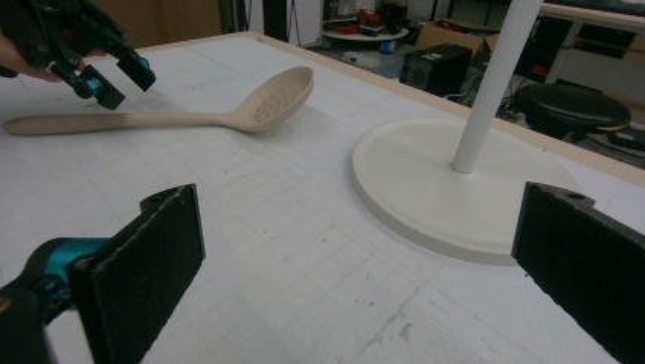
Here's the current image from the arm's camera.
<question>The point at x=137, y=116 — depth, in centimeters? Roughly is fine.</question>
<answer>37 centimeters.</answer>
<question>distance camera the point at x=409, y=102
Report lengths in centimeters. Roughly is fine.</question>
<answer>46 centimeters.</answer>
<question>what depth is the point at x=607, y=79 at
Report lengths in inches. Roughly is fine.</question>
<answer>59 inches.</answer>
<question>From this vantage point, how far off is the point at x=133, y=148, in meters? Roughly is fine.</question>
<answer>0.34 meters.</answer>
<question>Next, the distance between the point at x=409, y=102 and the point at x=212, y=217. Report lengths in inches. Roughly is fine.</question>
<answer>12 inches.</answer>
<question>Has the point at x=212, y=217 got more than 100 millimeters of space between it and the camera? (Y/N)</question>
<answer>Y.</answer>
